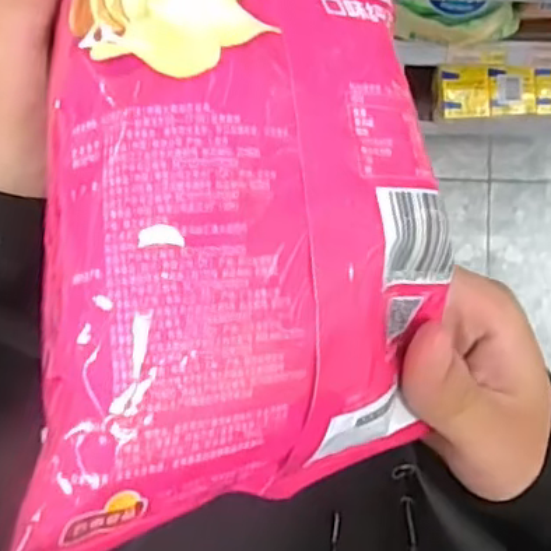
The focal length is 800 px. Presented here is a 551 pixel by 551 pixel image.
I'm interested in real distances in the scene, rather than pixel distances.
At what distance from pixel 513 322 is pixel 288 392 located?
0.098 m

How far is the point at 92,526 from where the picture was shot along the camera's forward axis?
0.181 meters

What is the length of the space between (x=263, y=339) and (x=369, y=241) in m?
0.037

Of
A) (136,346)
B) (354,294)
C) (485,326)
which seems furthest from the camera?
(485,326)

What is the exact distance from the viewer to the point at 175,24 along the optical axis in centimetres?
19.3

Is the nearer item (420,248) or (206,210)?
(206,210)

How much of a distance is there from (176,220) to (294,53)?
0.053m

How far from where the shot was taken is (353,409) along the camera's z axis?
0.212 m

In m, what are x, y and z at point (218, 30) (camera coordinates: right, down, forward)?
(-0.013, -0.058, 0.193)

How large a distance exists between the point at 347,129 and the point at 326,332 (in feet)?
0.170

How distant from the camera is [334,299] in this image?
0.197 metres

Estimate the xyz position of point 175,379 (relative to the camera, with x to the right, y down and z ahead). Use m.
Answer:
(-0.021, 0.023, 0.181)

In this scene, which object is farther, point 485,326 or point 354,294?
point 485,326

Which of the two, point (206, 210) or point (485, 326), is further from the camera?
point (485, 326)

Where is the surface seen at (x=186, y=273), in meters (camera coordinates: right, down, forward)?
(-0.019, -0.001, 0.183)

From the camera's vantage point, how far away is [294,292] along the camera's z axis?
7.56 inches

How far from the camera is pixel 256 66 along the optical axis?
0.637ft

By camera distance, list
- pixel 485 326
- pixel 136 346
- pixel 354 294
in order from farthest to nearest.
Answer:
pixel 485 326 → pixel 354 294 → pixel 136 346

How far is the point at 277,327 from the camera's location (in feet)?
0.625

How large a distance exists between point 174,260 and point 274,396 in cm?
4.0

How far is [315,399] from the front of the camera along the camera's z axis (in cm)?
19.9

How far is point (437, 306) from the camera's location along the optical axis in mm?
232
